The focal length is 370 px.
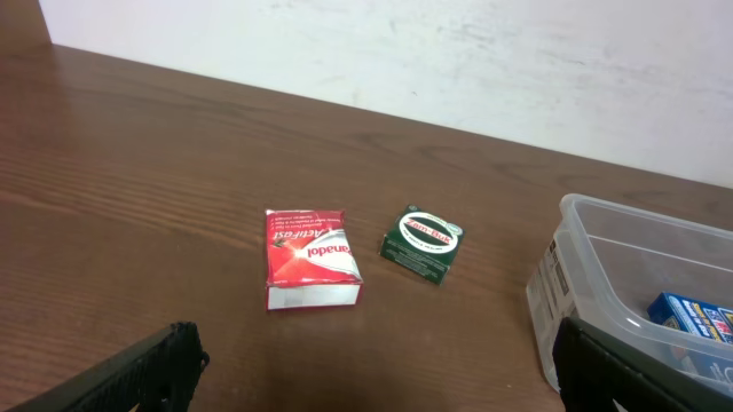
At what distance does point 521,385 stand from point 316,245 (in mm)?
182

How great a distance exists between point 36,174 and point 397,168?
1.227 feet

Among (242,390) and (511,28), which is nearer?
(242,390)

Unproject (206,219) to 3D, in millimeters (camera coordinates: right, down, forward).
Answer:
(-150, 11, 342)

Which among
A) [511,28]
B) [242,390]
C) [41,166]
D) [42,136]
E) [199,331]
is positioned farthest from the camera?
[511,28]

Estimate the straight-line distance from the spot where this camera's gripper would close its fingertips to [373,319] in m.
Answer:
0.201

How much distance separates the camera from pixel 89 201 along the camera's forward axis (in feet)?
1.089

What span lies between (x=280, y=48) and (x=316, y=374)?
479mm

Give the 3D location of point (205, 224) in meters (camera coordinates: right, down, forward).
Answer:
(-0.148, 0.016, 0.336)

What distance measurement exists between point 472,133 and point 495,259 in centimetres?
29.3

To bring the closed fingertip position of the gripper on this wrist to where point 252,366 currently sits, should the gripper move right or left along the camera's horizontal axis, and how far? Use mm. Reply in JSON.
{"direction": "left", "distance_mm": 75}

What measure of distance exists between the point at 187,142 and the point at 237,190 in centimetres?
11.1

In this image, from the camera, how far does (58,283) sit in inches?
10.37

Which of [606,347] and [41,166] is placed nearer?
[606,347]

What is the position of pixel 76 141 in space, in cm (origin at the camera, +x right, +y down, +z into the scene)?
(-31.7, -7.1, 39.8)

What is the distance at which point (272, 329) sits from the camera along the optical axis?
266 millimetres

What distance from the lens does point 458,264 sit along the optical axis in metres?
0.356

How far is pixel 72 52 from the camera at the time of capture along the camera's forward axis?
0.573 m

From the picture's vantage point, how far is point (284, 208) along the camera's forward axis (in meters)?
0.374

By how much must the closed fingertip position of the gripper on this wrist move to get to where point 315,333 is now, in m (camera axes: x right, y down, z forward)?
(-0.038, 0.059, 0.175)

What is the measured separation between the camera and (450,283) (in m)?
0.335

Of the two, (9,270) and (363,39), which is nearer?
(9,270)

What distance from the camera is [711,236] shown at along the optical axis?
0.970 ft

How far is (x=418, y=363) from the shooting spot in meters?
0.266

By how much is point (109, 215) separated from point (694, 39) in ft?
2.381

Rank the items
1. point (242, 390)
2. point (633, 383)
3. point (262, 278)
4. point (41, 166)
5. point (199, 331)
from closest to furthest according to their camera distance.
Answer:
point (633, 383) < point (242, 390) < point (199, 331) < point (262, 278) < point (41, 166)

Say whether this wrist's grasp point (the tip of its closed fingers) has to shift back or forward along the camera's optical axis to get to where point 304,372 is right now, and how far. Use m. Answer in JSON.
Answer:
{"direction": "forward", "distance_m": 0.150}
